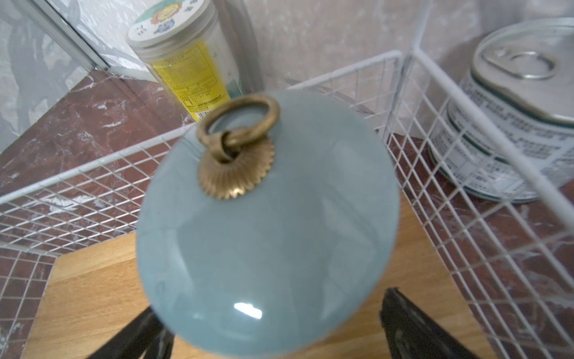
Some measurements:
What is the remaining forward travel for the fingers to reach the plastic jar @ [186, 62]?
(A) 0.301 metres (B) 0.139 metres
B
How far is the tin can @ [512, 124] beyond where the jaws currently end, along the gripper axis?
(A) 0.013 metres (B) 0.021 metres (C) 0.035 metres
C
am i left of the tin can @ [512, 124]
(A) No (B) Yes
B
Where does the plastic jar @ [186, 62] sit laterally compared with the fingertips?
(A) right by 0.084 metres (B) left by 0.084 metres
B
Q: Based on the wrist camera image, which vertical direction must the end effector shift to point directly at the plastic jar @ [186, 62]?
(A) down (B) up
B
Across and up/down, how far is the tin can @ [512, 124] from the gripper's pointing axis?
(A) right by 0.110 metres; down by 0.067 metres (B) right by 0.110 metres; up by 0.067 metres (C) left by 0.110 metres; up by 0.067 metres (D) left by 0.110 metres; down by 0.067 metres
B
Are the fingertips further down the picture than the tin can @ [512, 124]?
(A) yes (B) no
A
